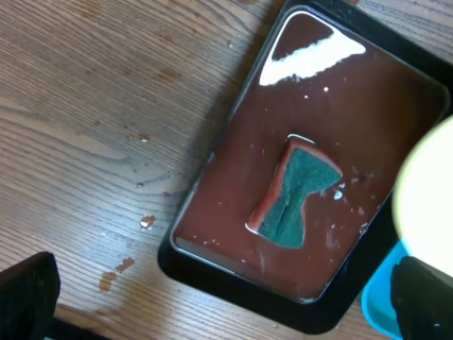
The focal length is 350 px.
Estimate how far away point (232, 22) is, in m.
0.293
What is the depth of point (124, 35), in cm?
29.3
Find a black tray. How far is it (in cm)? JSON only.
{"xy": [313, 318], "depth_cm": 35.0}
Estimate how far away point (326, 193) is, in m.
0.331
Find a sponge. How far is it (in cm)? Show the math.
Pixel: (308, 173)
Endpoints: (273, 241), (319, 150)
Apparent span = √((319 - 273)² + (241 - 150)²) = 102 px
True span ≈ 9.4 cm
Depth = focal length · true span / apparent span = 350 · 9.4 / 102 = 32.3 cm
